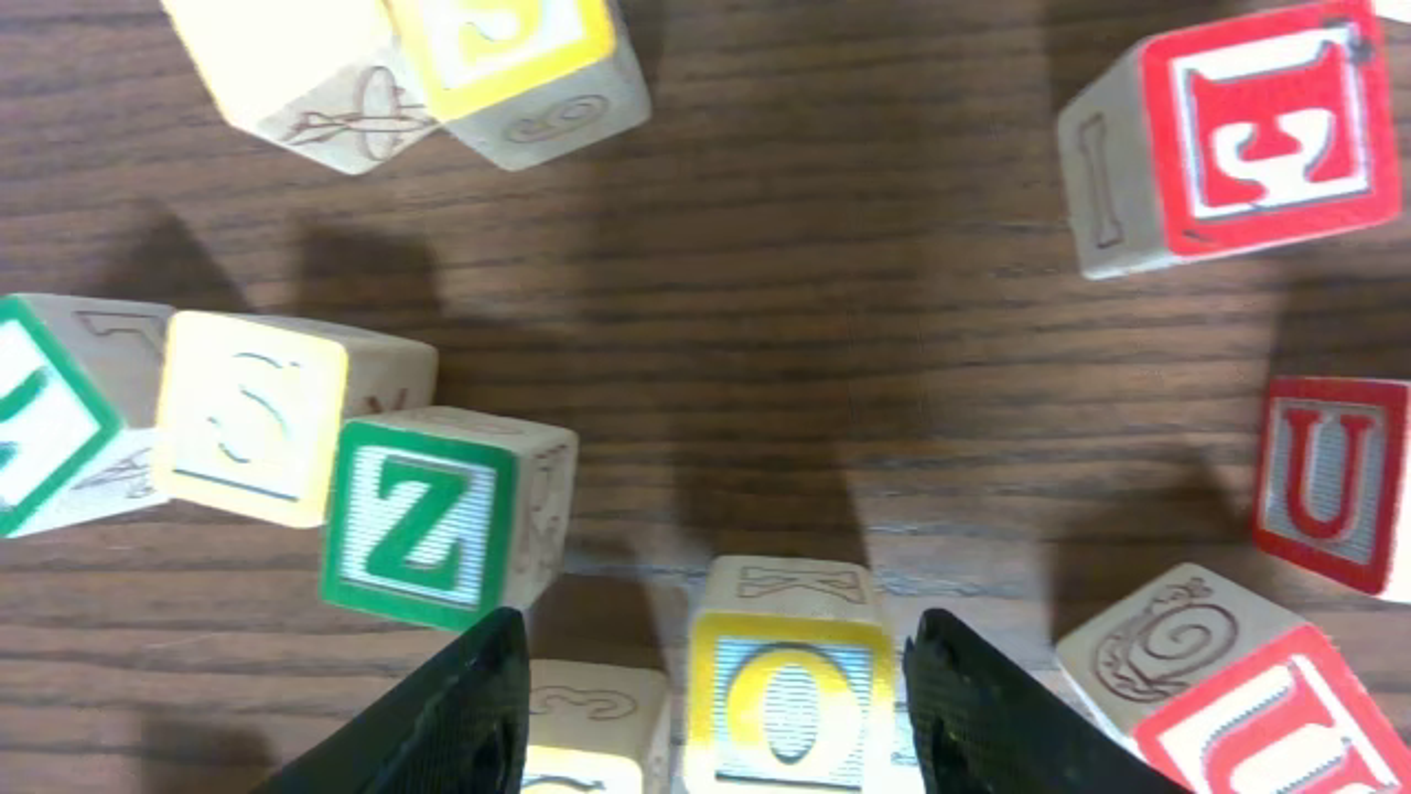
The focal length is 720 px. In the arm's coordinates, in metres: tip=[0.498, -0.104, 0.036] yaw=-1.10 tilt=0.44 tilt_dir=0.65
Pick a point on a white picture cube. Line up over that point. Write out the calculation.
White picture cube: pixel (80, 342)
Spot straight below the gripper: (710, 625)
Gap right in the image ≈ -0.104 m
Gap up in the image ≈ 0.042 m
Image right, in the arm's axes = (cos(yaw), sin(yaw)) = (cos(-1.10), sin(-1.10)) = (0.454, -0.891)
Image up, in the arm's axes = (-sin(yaw), cos(yaw)) = (0.891, 0.454)
Move = gap right * image right + gap up * image up = -0.104 * (0.454, -0.891) + 0.042 * (0.891, 0.454) = (-0.010, 0.112) m
Target = tip + move = (0.498, -0.104) + (-0.010, 0.112) = (0.488, 0.008) m
Distance to move = sqrt((-0.010)^2 + 0.112^2) = 0.112 m
Lined up to begin with (within 0.02 m)? 0.112 >= 0.02, so no
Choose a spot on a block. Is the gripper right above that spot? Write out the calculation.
Block: pixel (1226, 140)
Spot straight below the gripper: (710, 625)
Gap right in the image ≈ 0.070 m
Gap up in the image ≈ 0.069 m
Image right, in the arm's axes = (cos(yaw), sin(yaw)) = (cos(-1.10), sin(-1.10)) = (0.454, -0.891)
Image up, in the arm's axes = (-sin(yaw), cos(yaw)) = (0.891, 0.454)
Move = gap right * image right + gap up * image up = 0.070 * (0.454, -0.891) + 0.069 * (0.891, 0.454) = (0.093, -0.031) m
Target = tip + move = (0.498, -0.104) + (0.093, -0.031) = (0.591, -0.135) m
Distance to move = sqrt(0.093^2 + (-0.031)^2) = 0.098 m
Lined up (within 0.02 m)? 0.098 >= 0.02, so no
